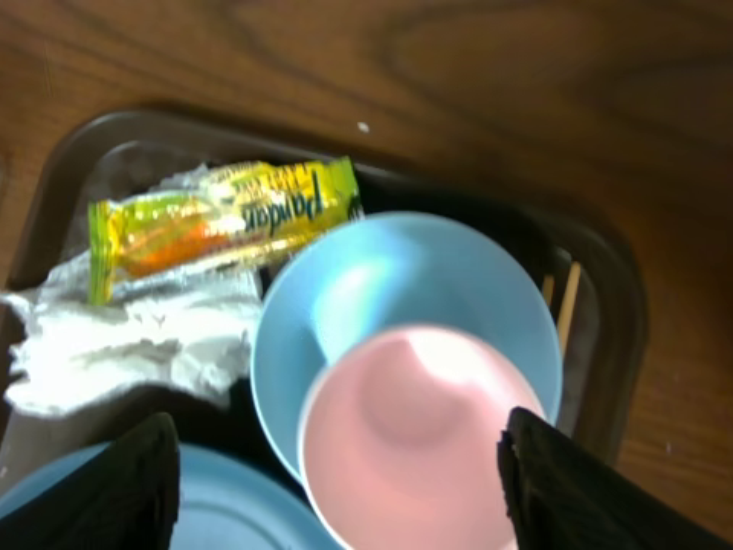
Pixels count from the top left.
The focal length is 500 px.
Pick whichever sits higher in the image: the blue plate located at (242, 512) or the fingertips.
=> The fingertips
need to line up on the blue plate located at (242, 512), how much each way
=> 4.3 cm to the left, 13.2 cm down
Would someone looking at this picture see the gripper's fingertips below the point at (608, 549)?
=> No
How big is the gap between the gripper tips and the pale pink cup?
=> 8.5 cm
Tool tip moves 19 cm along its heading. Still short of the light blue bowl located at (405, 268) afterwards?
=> No
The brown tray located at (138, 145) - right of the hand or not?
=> No
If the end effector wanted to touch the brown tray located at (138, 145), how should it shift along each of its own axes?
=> 10.5 cm to the left, 2.3 cm up, 19.6 cm forward
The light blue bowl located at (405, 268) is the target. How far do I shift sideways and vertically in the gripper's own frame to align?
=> 3.3 cm to the right, 2.1 cm down
